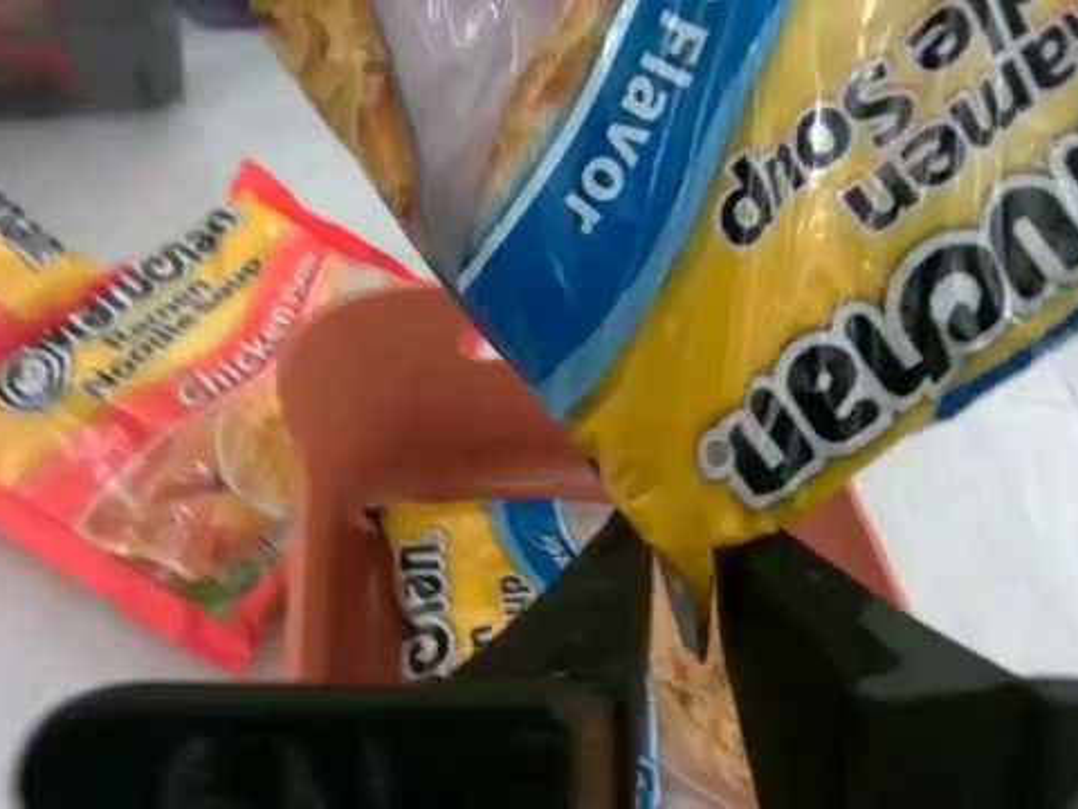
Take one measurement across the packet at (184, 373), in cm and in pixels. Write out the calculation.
Physical size ≈ 14.2 cm
Edges: (61, 566), (294, 201)
Size in the image = √((294 - 61)² + (566 - 201)²) = 433 px
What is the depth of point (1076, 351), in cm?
39.1
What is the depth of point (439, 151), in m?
0.083
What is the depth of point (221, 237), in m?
0.252
